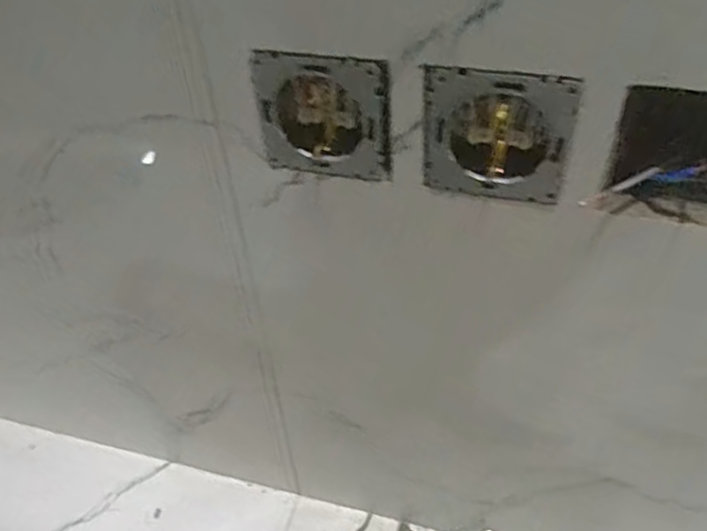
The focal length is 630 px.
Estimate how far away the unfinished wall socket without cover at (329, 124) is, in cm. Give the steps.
Edges: (259, 115), (391, 115)
Physical span ≈ 7.3 cm
Span in the image = 391 - 259 = 132 px
Depth = focal length × physical span / span in the image = 630 × 7.3 / 132 = 34.8 cm
